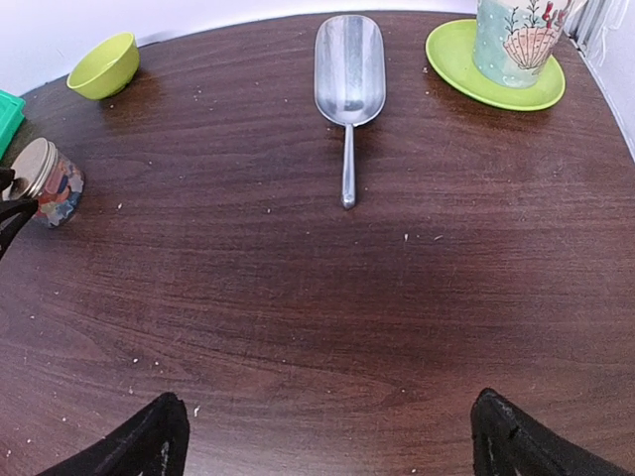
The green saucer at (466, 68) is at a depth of 29.3 centimetres.
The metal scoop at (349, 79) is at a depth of 25.3 centimetres.
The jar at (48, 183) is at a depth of 25.9 centimetres.
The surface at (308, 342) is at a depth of 21.7 centimetres.
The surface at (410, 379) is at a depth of 19.8 centimetres.
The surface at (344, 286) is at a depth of 22.9 centimetres.
